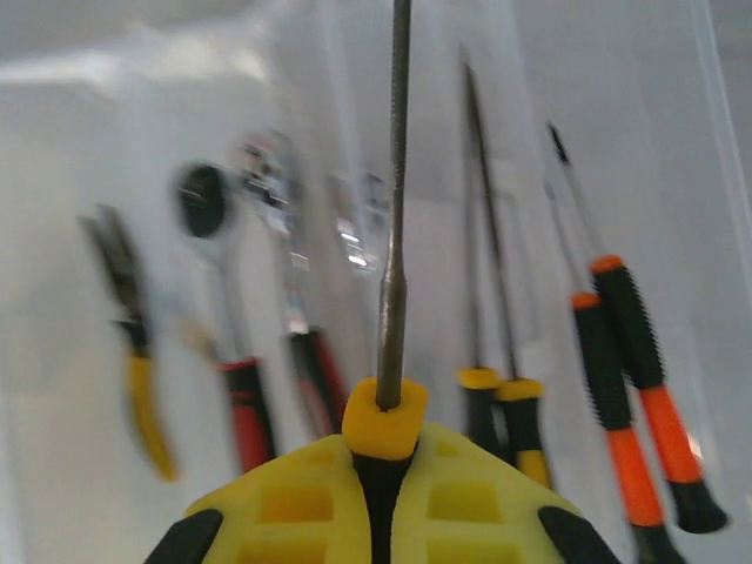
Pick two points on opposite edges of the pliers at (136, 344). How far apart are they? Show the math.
True size ≈ 16.5 cm
Edges: (100, 207), (172, 480)
Size in pixels = √((172 − 100)² + (480 − 207)²) = 282 px
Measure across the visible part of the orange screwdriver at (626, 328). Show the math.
True size ≈ 1.3 cm
Edges: (612, 334), (650, 319)
Size in pixels = √((650 − 612)² + (334 − 319)²) = 41 px
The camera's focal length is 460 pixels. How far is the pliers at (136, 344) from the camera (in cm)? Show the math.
Distance = focal length × true size ÷ size in pixels = 460 × 16.5 ÷ 282 = 26.9 cm
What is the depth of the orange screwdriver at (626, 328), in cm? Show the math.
Distance = focal length × true size ÷ size in pixels = 460 × 1.3 ÷ 41 = 14.6 cm
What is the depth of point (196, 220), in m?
0.186
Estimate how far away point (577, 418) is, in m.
0.272
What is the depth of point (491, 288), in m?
0.273
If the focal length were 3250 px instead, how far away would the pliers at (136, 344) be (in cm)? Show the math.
Distance = focal length × true size ÷ size in pixels = 3250 × 16.5 ÷ 282 = 190.2 cm
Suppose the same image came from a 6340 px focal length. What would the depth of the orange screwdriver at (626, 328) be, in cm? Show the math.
Distance = focal length × true size ÷ size in pixels = 6340 × 1.3 ÷ 41 = 201.0 cm
